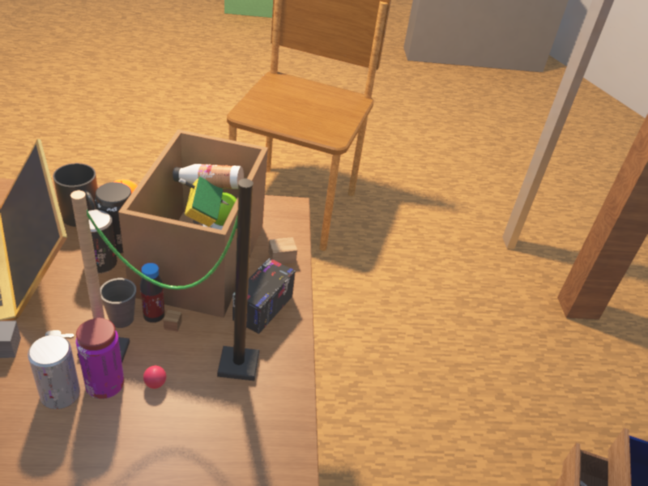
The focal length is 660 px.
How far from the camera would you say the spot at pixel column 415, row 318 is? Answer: About 2.27 meters from the camera.
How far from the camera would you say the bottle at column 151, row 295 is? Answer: About 1.23 meters from the camera.
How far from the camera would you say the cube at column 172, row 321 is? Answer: About 1.26 meters from the camera.
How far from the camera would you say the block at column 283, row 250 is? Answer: About 1.43 meters from the camera.
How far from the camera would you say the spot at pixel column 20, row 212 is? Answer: About 1.36 meters from the camera.
